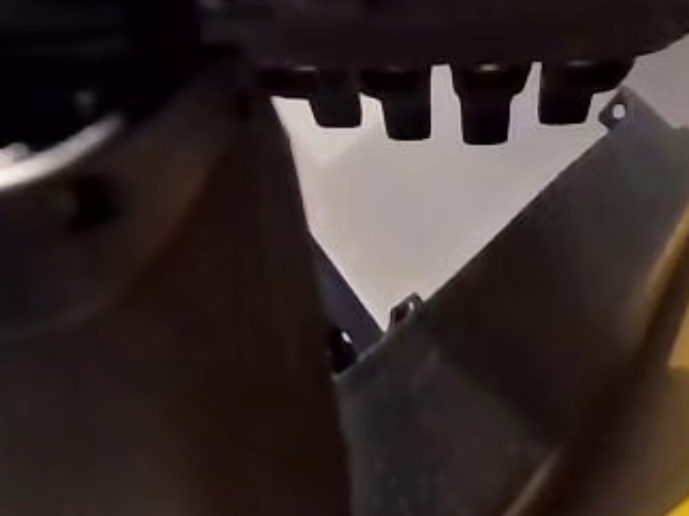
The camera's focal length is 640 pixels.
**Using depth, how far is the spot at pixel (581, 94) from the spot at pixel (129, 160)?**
111 millimeters

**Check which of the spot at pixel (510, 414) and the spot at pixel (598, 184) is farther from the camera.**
the spot at pixel (598, 184)

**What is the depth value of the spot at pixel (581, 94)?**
136 millimeters

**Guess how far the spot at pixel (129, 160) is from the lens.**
53 millimeters

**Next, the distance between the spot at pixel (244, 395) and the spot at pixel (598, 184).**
115 millimeters

